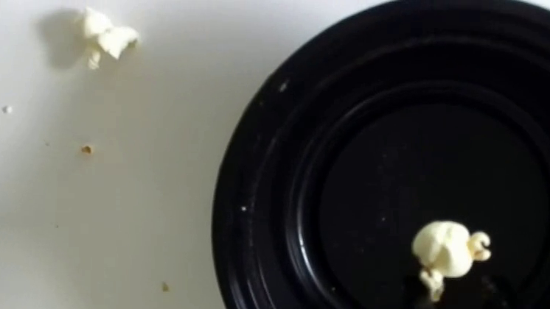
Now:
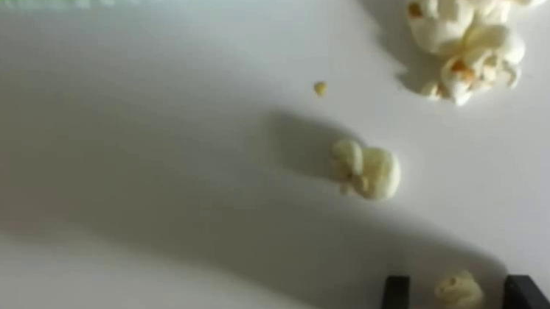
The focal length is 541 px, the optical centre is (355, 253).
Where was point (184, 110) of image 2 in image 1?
out of view
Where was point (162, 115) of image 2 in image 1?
out of view
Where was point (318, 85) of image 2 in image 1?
out of view
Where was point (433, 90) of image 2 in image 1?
out of view
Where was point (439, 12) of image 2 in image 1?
out of view
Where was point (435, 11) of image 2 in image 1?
out of view
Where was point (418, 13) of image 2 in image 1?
out of view
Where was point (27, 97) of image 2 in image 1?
out of view
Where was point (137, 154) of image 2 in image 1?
out of view
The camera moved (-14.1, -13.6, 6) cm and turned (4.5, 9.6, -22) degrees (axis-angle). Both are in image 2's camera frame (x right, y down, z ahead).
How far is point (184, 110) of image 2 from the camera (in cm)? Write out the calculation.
Match in image 1: out of view, so can't triangulate
Depth ≈ 15.6 cm
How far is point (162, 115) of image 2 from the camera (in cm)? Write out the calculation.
Match in image 1: out of view, so can't triangulate
Depth ≈ 15.6 cm
